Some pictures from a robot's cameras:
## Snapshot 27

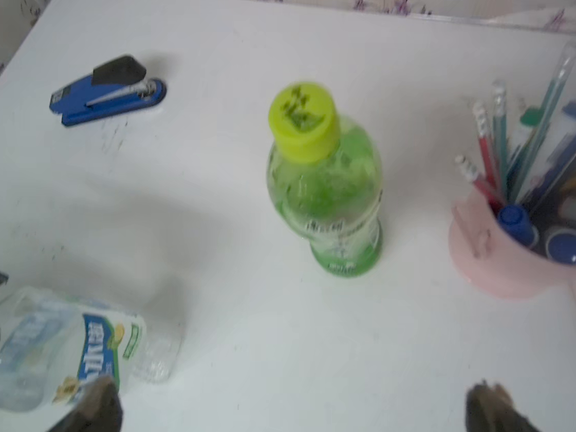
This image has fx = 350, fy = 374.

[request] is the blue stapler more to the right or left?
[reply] left
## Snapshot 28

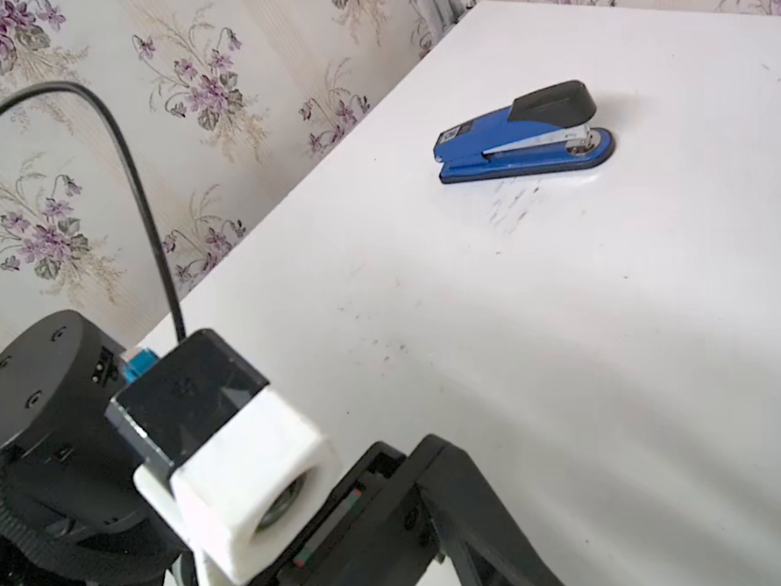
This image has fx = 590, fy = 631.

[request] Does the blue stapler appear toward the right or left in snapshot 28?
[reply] right
